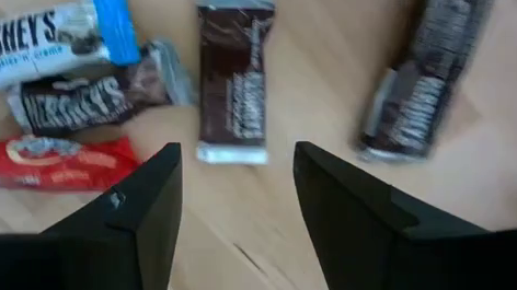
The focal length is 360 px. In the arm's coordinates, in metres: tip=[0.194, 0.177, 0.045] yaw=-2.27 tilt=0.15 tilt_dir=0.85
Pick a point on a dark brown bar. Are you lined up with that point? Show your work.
Dark brown bar: at (234, 87)
Spot straight below the gripper: (254, 109)
Error right in the image ≈ -0.008 m
Error up in the image ≈ 0.009 m
Image right, in the arm's axes = (cos(yaw), sin(yaw)) = (cos(-2.27), sin(-2.27)) = (-0.644, -0.765)
Image up, in the arm's axes = (-sin(yaw), cos(yaw)) = (0.765, -0.644)
Move = error right × image right + error up × image up = -0.008 × (-0.644, -0.765) + 0.009 × (0.765, -0.644) = (0.012, 0.000) m
Target = tip + move = (0.194, 0.177) + (0.012, 0.000) = (0.206, 0.177) m
Length of the move = √(0.012² + 0.000²) = 0.012 m
Lined up (within 0.02 m)? 0.012 < 0.02, so yes
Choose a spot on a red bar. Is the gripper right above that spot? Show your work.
Red bar: at (43, 160)
Spot straight below the gripper: (254, 109)
Error right in the image ≈ -0.089 m
Error up in the image ≈ -0.022 m
Image right, in the arm's axes = (cos(yaw), sin(yaw)) = (cos(-2.27), sin(-2.27)) = (-0.644, -0.765)
Image up, in the arm's axes = (-sin(yaw), cos(yaw)) = (0.765, -0.644)
Move = error right × image right + error up × image up = -0.089 × (-0.644, -0.765) + (-0.022) × (0.765, -0.644) = (0.040, 0.082) m
Target = tip + move = (0.194, 0.177) + (0.040, 0.082) = (0.234, 0.259) m
Length of the move = √(0.040² + 0.082²) = 0.091 m
Lined up (within 0.02 m)? 0.091 ≥ 0.02, so no
